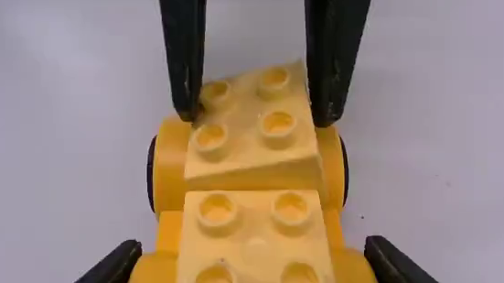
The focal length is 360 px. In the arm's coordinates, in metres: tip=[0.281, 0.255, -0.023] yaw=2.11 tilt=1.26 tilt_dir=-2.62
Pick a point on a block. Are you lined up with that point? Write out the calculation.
Block: at (254, 259)
Spot straight below the gripper: (258, 259)
Error right in the picture: about -0.001 m
Error up in the picture: about -0.010 m
Picture right, in the arm's axes = (cos(yaw), sin(yaw)) = (cos(2.11), sin(2.11)) = (-0.513, 0.858)
Picture up, in the arm's axes = (-sin(yaw), cos(yaw)) = (-0.858, -0.513)
Move = error right * picture right + error up * picture up = -0.001 * (-0.513, 0.858) + (-0.010) * (-0.858, -0.513) = (0.009, 0.004) m
Target = tip + move = (0.281, 0.255) + (0.009, 0.004) = (0.290, 0.259) m
Distance to move = sqrt(0.009^2 + 0.004^2) = 0.010 m
Lined up (within 0.02 m)? 0.010 < 0.02, so yes
